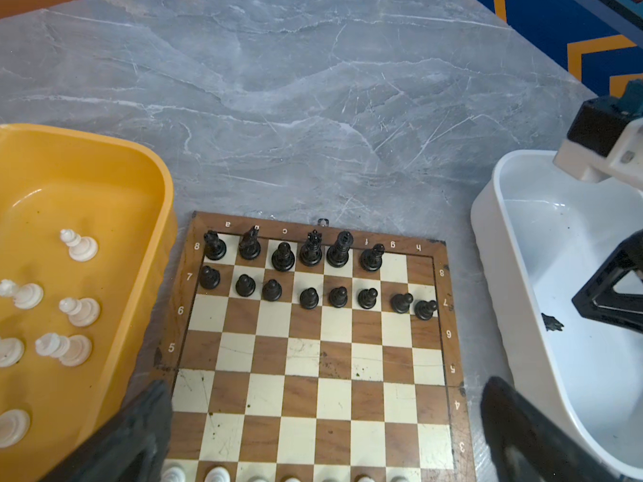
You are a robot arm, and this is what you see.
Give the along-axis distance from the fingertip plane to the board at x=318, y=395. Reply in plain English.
The remaining forward travel before the fingers are even with the board is 9.6 centimetres.

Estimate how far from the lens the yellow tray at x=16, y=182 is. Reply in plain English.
The yellow tray sits 26.9 centimetres from the camera.

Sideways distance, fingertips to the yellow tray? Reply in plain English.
To be in line with the yellow tray, the fingertips should slide 25.8 centimetres left.

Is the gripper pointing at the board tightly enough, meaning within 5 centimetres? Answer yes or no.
No.

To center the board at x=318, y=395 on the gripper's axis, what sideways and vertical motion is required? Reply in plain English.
In the tool frame, pointing the fingers straight at the board at x=318, y=395 calls for a shift of 0.5 centimetres left and 13.2 centimetres down.

